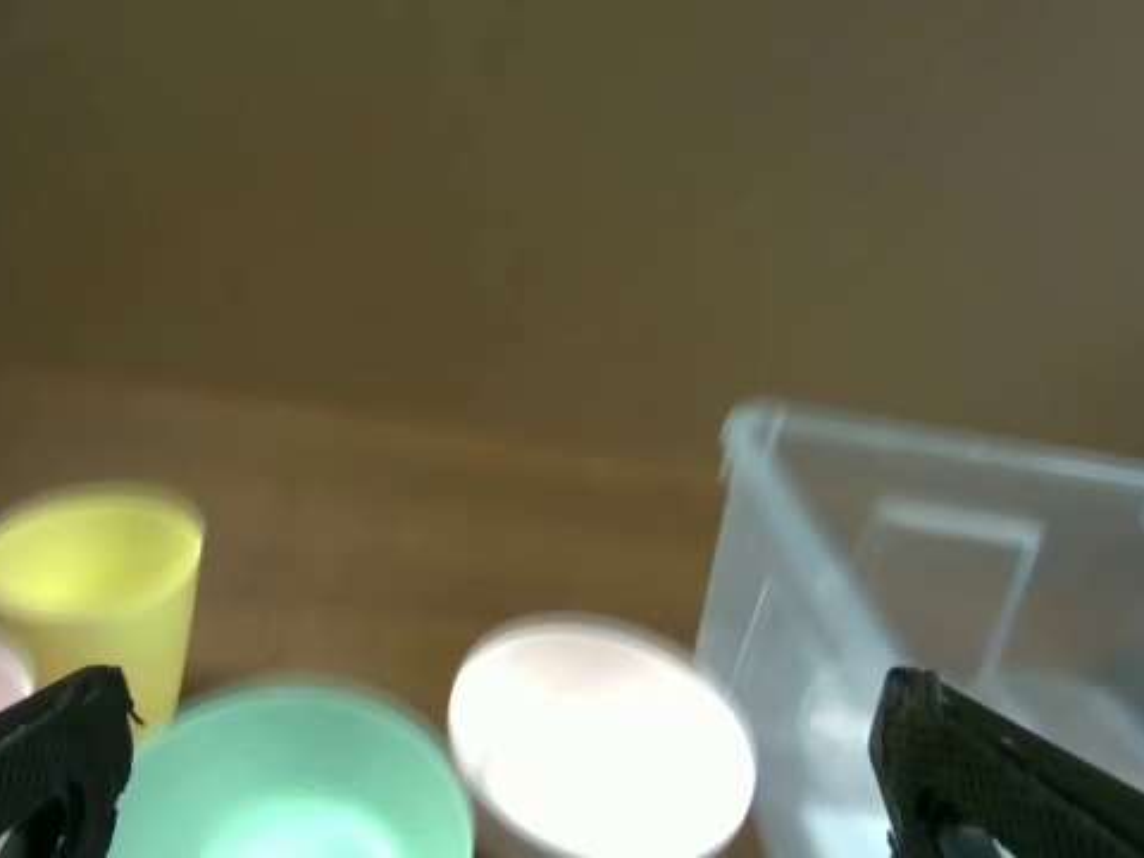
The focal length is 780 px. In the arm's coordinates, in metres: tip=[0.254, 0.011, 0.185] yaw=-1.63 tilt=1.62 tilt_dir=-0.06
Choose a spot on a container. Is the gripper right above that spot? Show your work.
Container: at (604, 751)
Spot straight below the gripper: below the picture
Gap right in the picture ~ 0.066 m
Gap up in the picture ~ 0.154 m
Picture right, in the arm's axes = (cos(yaw), sin(yaw)) = (cos(-1.63), sin(-1.63)) = (-0.059, -0.998)
Picture up, in the arm's axes = (-sin(yaw), cos(yaw)) = (0.998, -0.059)
Move = gap right * picture right + gap up * picture up = 0.066 * (-0.059, -0.998) + 0.154 * (0.998, -0.059) = (0.150, -0.075) m
Goal = tip + move = (0.254, 0.011) + (0.150, -0.075) = (0.404, -0.064) m
Length of the move = sqrt(0.150**2 + (-0.075)**2) = 0.168 m
Lined up (within 0.02 m)? 0.168 >= 0.02, so no
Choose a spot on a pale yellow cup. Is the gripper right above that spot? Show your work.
Pale yellow cup: at (84, 580)
Spot straight below the gripper: below the picture
Gap right in the picture ~ -0.154 m
Gap up in the picture ~ 0.198 m
Picture right, in the arm's axes = (cos(yaw), sin(yaw)) = (cos(-1.63), sin(-1.63)) = (-0.059, -0.998)
Picture up, in the arm's axes = (-sin(yaw), cos(yaw)) = (0.998, -0.059)
Move = gap right * picture right + gap up * picture up = -0.154 * (-0.059, -0.998) + 0.198 * (0.998, -0.059) = (0.207, 0.142) m
Goal = tip + move = (0.254, 0.011) + (0.207, 0.142) = (0.461, 0.153) m
Length of the move = sqrt(0.207**2 + 0.142**2) = 0.251 m
Lined up (within 0.02 m)? 0.251 >= 0.02, so no
